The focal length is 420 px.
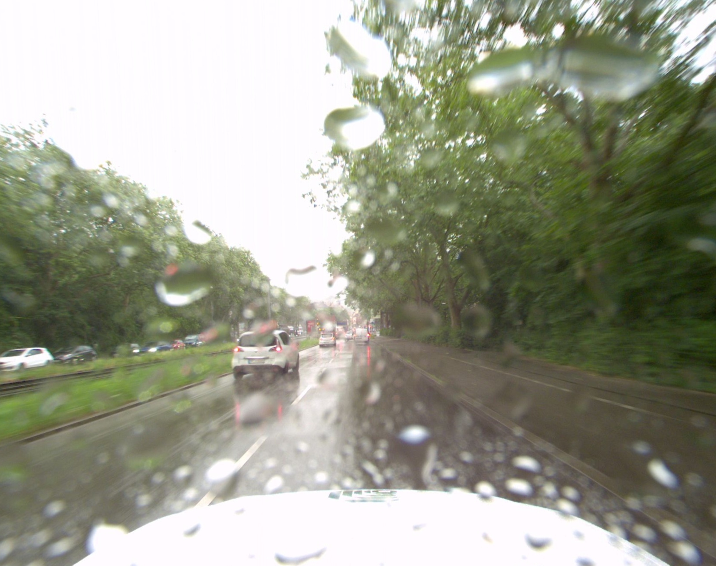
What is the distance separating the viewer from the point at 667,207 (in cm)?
942

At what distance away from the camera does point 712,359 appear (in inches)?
298

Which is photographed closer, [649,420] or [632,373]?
[649,420]

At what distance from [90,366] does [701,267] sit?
25.0 metres

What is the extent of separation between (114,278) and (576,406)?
133 ft

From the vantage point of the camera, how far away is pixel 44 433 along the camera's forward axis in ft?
21.0

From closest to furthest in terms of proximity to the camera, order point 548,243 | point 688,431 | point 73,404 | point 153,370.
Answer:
point 688,431, point 73,404, point 153,370, point 548,243

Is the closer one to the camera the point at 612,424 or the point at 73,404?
the point at 612,424

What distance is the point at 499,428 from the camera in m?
6.34

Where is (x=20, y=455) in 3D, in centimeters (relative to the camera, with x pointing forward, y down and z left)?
(591, 250, 495)

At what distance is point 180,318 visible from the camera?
68.3m

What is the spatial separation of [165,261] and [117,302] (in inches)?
469

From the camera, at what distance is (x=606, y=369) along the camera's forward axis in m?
10.4

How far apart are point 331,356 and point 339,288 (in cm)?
832

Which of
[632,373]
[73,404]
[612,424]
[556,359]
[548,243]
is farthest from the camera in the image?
[548,243]

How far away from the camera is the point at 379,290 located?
186 feet

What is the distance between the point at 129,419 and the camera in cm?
922

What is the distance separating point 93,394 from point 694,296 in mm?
12334

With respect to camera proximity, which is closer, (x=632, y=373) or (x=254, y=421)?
(x=632, y=373)

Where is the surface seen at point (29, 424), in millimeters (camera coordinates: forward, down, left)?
(6284, 2160, 5074)

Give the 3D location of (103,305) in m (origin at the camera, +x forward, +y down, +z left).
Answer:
(43.61, 2.41, 26.50)

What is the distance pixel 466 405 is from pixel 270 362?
6.94m

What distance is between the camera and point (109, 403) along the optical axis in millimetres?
8370
